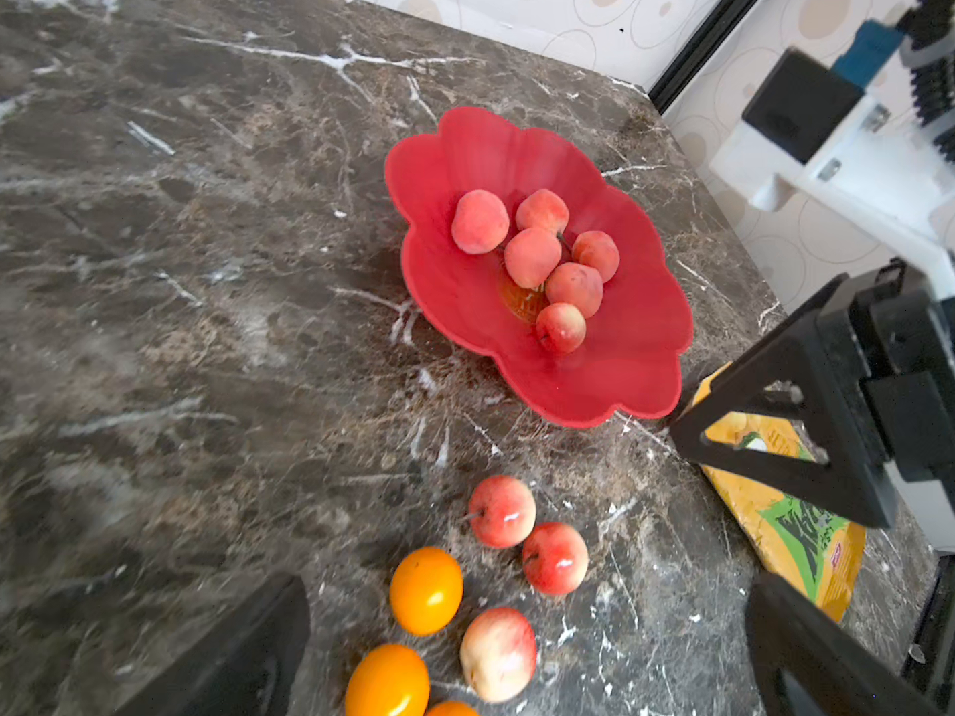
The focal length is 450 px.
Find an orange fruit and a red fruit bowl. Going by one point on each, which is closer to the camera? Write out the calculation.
Orange fruit: pixel (426, 589), depth ≈ 20.0 cm
Red fruit bowl: pixel (622, 371), depth ≈ 34.2 cm
Compare the depths: 20.0 < 34.2
Closer to the camera: orange fruit
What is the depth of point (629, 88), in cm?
67.7
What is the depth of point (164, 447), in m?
0.198
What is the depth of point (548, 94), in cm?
53.4
